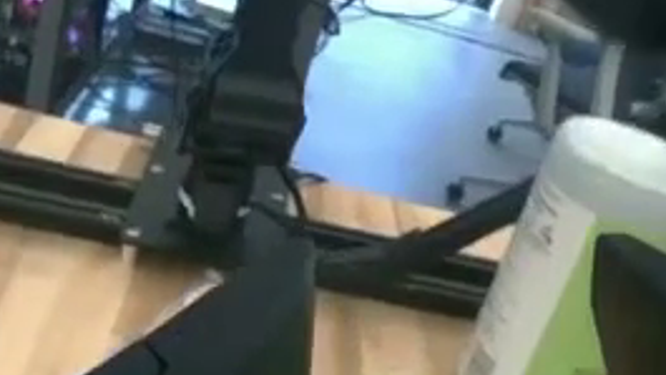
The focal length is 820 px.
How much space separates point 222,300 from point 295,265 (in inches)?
0.50

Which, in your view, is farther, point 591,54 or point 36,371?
point 591,54

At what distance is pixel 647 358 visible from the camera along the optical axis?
8.9 cm

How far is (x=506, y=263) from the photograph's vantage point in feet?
1.813

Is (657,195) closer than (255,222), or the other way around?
(657,195)

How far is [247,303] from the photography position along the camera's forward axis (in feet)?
0.277

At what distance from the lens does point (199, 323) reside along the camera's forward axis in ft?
0.262

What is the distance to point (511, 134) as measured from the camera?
3.602 meters

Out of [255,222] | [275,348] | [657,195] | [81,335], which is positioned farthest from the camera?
[255,222]

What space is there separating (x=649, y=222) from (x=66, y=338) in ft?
1.220

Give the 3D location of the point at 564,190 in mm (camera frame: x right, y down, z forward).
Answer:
(143, 1, 494)

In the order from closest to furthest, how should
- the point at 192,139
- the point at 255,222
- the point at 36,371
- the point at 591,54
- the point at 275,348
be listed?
the point at 275,348 < the point at 36,371 < the point at 192,139 < the point at 255,222 < the point at 591,54

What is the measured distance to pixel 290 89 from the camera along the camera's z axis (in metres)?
0.591

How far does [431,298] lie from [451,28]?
411.6cm

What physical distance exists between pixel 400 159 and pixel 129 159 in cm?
232.6

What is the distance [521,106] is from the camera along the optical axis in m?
3.923

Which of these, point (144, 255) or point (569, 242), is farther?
point (144, 255)

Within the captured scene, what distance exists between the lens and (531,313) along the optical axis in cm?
52.3

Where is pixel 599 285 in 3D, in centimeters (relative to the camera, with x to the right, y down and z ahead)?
(3.5, 1.3, 10.5)

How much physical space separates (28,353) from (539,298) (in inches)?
12.55

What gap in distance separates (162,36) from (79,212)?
2297mm

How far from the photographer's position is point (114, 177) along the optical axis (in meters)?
0.699

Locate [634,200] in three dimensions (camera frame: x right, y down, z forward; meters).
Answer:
(0.177, 0.007, 0.468)
